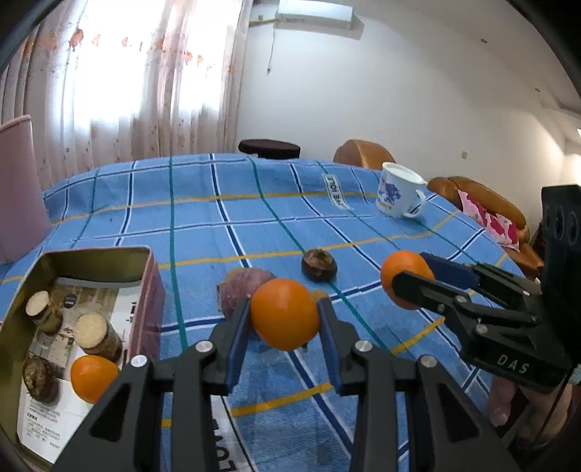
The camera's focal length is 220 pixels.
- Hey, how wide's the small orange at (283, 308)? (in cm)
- Probably around 3.3 cm.
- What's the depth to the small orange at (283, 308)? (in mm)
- Looks like 103 mm.
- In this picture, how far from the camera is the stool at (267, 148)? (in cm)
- Depth: 188.4 cm.
